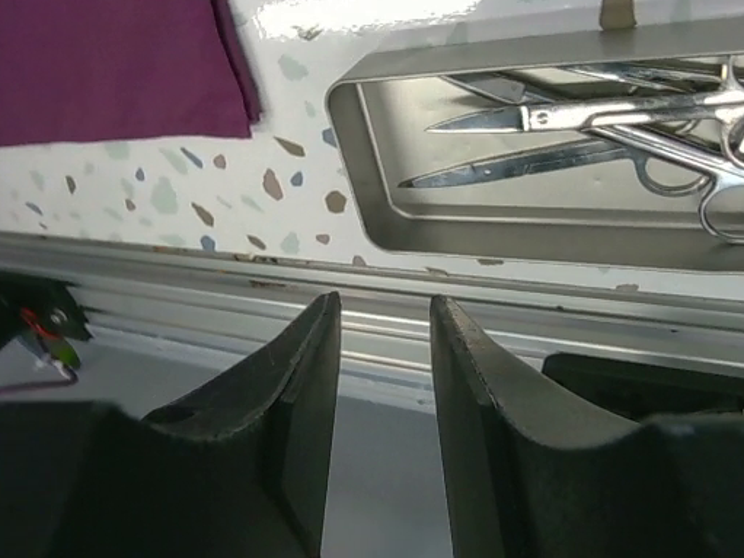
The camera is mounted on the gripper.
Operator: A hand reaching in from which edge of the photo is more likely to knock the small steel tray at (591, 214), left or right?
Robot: Right.
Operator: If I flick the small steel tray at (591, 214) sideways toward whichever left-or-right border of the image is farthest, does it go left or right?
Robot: Left.
